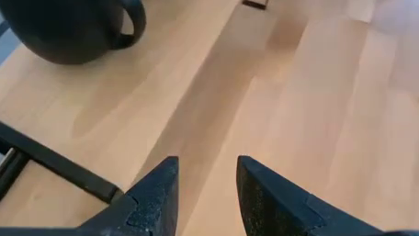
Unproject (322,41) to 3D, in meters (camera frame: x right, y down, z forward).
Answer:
(0.181, -0.123, 0.497)

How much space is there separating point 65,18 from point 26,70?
10.9 cm

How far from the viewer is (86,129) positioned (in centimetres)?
26.2

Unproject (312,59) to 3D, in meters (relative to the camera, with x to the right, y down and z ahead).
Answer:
(0.158, -0.092, 0.481)

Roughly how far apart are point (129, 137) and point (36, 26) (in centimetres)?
11.7

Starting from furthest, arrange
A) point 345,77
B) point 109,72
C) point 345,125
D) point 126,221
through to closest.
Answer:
point 345,77, point 345,125, point 109,72, point 126,221

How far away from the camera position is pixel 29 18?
0.696 ft

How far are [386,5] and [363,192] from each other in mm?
334

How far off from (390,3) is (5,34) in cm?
176.7

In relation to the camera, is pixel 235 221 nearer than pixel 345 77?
Yes

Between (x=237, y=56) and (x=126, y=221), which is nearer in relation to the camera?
(x=126, y=221)

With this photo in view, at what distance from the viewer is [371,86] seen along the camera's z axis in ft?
1.51

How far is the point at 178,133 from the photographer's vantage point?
0.42 m

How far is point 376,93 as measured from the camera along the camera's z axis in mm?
455

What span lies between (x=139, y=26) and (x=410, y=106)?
1.327ft

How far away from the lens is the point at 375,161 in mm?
410

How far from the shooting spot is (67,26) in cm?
22.3

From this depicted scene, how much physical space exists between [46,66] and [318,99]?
1.191 feet

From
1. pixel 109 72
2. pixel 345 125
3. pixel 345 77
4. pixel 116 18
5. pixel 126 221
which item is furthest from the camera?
pixel 345 77

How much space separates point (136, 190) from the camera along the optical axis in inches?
2.95

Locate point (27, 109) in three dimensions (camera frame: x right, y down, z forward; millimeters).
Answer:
(-174, -9, 268)

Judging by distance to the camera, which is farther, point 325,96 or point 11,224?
point 325,96

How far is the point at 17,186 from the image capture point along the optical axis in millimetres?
379
